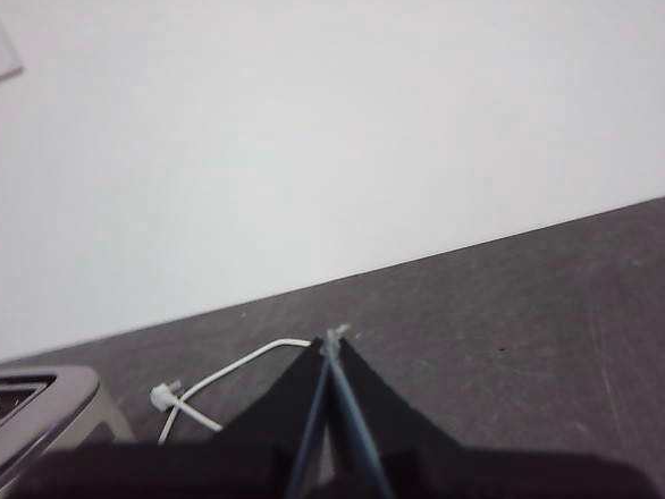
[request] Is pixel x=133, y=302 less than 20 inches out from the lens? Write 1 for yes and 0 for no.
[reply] 0
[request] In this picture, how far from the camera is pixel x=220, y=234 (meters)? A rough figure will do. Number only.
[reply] 0.86
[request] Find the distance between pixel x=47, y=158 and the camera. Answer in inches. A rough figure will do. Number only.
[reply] 33
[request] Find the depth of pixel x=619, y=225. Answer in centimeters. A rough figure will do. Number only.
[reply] 73
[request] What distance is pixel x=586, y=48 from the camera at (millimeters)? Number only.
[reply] 697
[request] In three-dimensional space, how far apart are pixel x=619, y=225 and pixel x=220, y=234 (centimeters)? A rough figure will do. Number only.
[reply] 61
